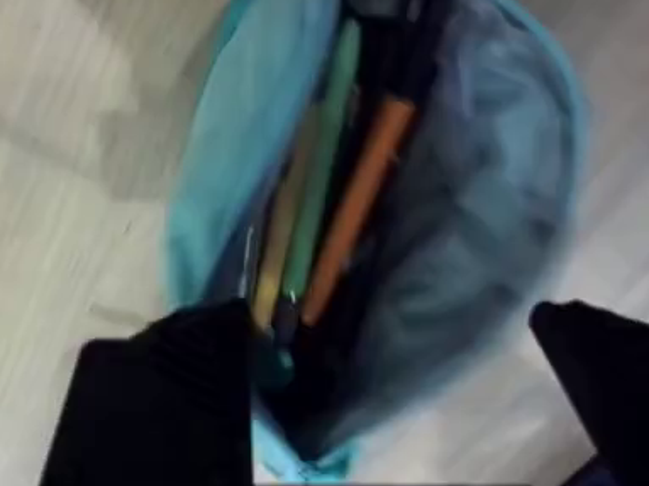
Report the depth value at the spot at pixel (565, 121). (in cm) A rough figure will do. Digits only. -> 20
depth check: the orange pen at (368, 188) vs the spot at pixel (626, 83), which is farther -> spot at pixel (626, 83)
Compute the depth of the spot at pixel (248, 198) in camera coordinates. (in cm) A rough figure will do. Digits only. -> 20
